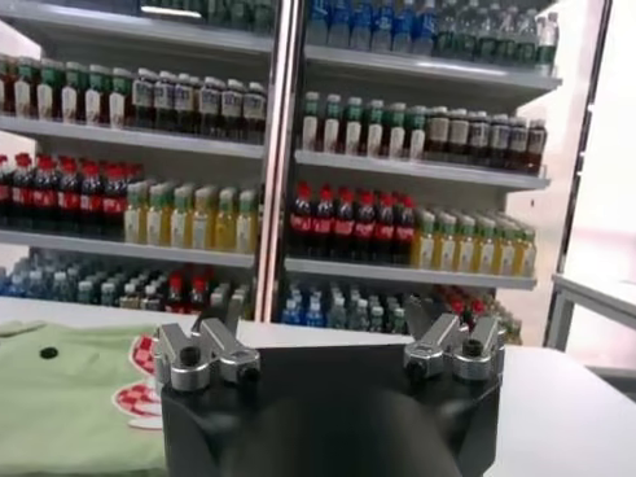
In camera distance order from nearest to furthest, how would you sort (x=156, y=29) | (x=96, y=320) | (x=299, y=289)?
(x=96, y=320) < (x=156, y=29) < (x=299, y=289)

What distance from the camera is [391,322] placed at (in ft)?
4.89

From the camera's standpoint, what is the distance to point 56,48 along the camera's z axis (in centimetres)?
166.1

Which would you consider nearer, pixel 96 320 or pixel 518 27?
pixel 96 320

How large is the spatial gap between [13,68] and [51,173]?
13.54 inches

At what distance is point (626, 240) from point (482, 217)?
1.19 meters

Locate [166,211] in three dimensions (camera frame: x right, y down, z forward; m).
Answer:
(-0.502, -0.087, 1.431)

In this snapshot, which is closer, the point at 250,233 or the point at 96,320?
the point at 96,320

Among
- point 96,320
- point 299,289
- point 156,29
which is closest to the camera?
point 96,320

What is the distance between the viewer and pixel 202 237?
1434mm

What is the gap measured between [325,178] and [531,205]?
2.627 feet

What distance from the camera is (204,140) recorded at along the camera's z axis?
1391mm

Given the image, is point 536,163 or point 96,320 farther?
point 536,163

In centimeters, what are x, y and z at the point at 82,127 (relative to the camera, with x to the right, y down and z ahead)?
(-74.3, -34.8, 136.4)

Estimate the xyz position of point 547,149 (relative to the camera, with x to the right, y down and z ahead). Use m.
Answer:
(0.828, -0.320, 1.514)

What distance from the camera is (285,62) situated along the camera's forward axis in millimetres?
1291

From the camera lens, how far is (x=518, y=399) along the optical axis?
47.8cm

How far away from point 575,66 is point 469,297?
90.4 cm

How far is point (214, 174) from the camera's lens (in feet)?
5.69

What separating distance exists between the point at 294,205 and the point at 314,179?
0.30m

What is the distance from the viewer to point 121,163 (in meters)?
1.63

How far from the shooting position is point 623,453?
0.39m

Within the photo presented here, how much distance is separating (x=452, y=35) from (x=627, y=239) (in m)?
1.56
